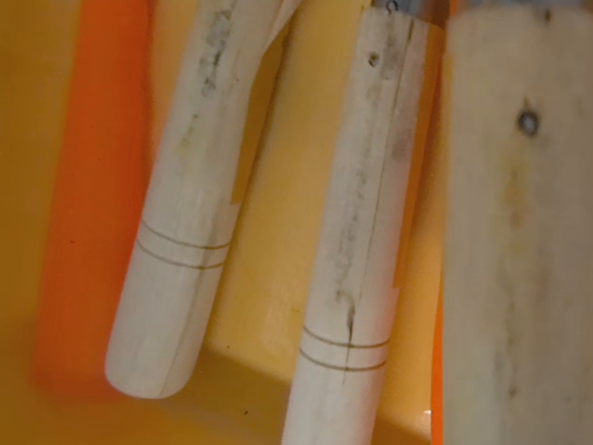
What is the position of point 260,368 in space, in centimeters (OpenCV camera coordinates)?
(-1.0, 4.4, 18.5)

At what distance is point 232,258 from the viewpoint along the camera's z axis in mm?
183

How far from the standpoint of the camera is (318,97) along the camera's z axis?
0.163 metres

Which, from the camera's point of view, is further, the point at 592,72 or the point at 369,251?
the point at 369,251

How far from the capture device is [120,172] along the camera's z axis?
195mm

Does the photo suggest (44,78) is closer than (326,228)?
No

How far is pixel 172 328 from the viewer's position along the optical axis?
0.593 feet

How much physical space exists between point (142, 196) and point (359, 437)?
0.325 ft

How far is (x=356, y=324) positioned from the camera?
147mm

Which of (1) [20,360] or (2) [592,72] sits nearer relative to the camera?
(2) [592,72]

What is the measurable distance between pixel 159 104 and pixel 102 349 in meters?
0.075

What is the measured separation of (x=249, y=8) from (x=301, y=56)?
17mm

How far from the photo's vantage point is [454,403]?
0.066 meters

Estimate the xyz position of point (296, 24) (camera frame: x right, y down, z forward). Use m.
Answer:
(0.002, -0.051, 0.165)

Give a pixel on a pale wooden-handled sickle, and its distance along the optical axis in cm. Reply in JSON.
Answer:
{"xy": [520, 279], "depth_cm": 6.0}

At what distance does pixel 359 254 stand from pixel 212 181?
49mm

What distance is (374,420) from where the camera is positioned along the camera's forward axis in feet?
0.554

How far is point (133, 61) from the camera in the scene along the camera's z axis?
0.189 meters
